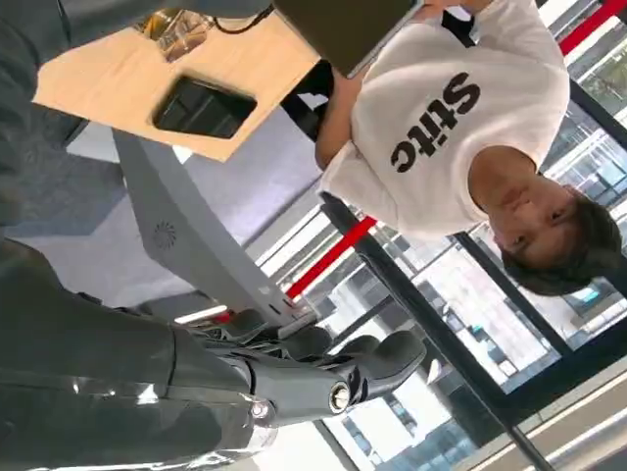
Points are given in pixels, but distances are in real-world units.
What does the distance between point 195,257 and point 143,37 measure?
0.956m

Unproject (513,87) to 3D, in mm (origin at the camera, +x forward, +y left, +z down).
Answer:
(883, -417, -307)

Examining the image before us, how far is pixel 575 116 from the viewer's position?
3.062m

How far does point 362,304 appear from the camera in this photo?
3.919 m

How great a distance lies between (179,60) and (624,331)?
11.188 ft

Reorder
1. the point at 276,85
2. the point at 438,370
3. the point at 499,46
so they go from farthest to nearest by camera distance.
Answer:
the point at 438,370
the point at 499,46
the point at 276,85

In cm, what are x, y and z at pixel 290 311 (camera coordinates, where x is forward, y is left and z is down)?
(135.8, 7.4, 24.4)

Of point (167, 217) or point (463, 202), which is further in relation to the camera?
point (167, 217)

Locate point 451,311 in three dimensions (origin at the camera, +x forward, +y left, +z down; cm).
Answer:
(357.2, -115.7, 64.1)

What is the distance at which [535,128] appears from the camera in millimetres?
885

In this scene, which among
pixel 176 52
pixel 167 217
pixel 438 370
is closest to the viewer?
pixel 176 52

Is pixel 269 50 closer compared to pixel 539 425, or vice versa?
pixel 269 50

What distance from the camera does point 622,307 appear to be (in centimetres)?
295.8

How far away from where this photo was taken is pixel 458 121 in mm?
919

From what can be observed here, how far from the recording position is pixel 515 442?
130.96 inches

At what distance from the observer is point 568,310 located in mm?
3113

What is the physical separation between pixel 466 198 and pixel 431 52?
0.332 m

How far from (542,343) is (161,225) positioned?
3055mm

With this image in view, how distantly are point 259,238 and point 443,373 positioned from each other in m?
1.951

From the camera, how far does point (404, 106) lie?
0.945 metres

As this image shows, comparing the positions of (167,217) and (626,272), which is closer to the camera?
(167,217)

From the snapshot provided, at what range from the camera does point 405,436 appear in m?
3.694

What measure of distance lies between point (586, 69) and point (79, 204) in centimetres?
335.3
